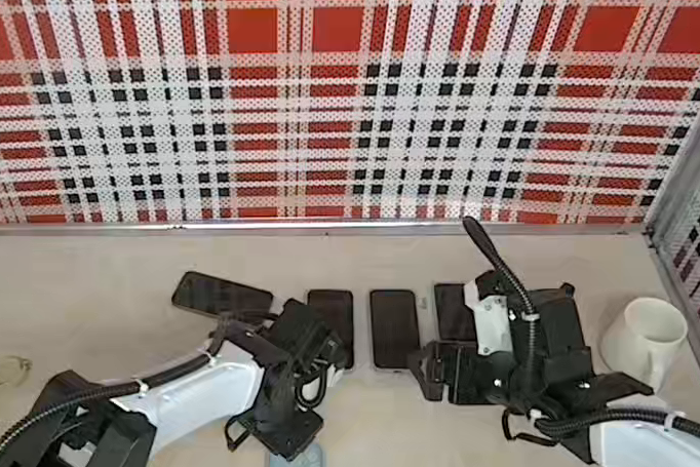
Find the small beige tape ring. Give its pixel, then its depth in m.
(13, 368), 1.045 m
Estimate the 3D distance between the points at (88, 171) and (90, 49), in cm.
22.9
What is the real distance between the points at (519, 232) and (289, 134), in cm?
42.7
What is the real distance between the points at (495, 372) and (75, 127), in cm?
72.0
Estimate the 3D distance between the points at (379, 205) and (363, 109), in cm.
19.6
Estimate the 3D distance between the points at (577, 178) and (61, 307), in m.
0.844
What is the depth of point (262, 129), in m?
1.148
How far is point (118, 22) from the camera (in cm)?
99.5
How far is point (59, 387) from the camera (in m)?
0.557
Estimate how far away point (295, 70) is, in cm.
106.1
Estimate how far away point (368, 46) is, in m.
1.035
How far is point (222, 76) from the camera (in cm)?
106.8
